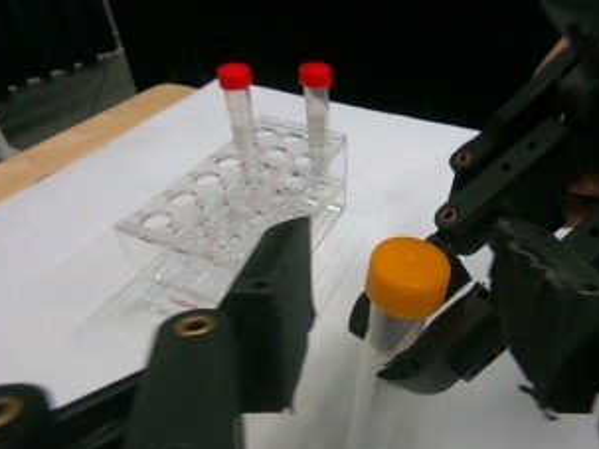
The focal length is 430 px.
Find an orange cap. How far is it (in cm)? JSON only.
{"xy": [408, 273], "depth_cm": 10.4}
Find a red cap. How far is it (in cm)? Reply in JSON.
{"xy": [315, 72], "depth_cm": 28.4}
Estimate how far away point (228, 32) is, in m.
1.208
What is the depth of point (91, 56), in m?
2.152
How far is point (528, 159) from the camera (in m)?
0.137
